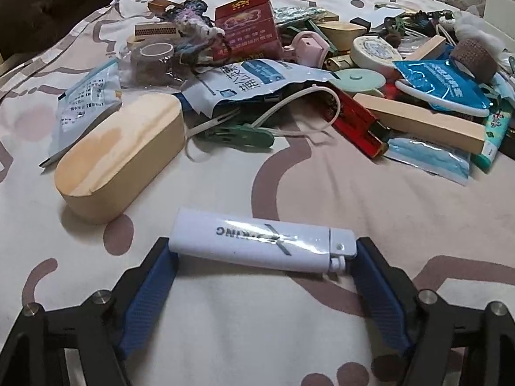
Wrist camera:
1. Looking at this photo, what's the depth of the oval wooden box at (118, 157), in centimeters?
around 11.3 cm
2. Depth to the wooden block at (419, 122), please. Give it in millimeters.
around 144 mm
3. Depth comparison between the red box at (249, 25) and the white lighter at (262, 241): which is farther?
the red box
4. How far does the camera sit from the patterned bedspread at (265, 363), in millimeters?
around 74 mm
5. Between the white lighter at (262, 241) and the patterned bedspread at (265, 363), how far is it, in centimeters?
around 4.6 cm
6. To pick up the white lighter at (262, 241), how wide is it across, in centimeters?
around 1.9 cm
